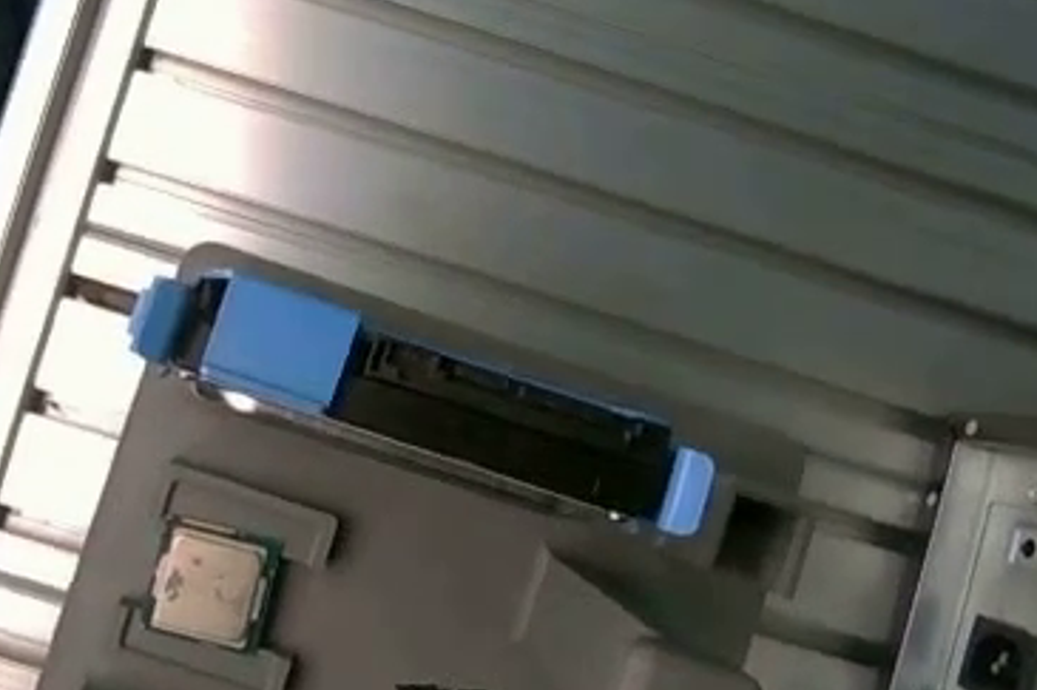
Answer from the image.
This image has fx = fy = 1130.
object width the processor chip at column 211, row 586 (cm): 3.5
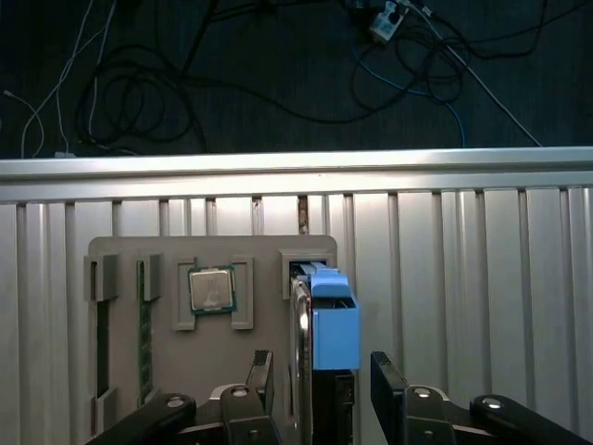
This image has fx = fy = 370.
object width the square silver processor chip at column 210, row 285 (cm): 3.3
